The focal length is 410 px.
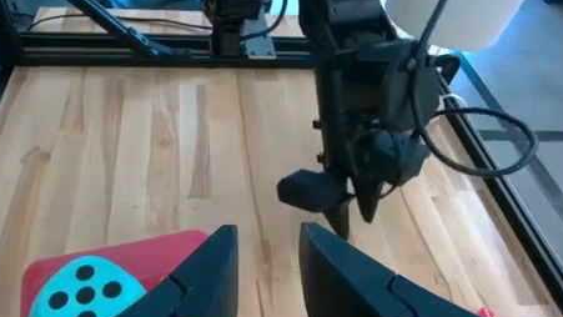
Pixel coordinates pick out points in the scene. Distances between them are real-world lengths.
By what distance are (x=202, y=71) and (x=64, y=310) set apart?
18.72 inches

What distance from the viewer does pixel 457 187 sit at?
2.034 feet

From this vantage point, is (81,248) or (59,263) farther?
(81,248)

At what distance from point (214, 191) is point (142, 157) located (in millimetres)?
115

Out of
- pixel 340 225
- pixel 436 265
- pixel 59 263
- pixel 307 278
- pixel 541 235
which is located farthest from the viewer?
pixel 541 235

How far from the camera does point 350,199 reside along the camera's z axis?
455 millimetres

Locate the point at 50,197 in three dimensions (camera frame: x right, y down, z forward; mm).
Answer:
(-295, 50, 488)

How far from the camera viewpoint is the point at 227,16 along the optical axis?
636mm

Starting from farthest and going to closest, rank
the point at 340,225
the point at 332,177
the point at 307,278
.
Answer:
the point at 340,225, the point at 332,177, the point at 307,278

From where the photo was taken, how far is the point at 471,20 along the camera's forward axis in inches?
20.90

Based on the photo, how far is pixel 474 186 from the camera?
0.628m

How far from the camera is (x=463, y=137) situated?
2.261 ft

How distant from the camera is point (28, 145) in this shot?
53.8 centimetres

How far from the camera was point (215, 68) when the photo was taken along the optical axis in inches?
28.31

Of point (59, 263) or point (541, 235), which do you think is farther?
point (541, 235)

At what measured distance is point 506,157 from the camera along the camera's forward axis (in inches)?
79.81

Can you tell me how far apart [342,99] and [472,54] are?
8.347 feet

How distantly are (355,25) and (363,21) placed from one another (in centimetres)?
1.0

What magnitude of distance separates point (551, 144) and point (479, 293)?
6.547ft

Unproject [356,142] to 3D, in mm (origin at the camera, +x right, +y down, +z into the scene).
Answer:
(77, -16, 437)

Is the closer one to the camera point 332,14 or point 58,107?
point 332,14

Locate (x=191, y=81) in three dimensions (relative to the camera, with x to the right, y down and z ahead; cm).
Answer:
(-15.4, -13.0, 68.5)

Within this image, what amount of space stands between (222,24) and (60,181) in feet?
1.162
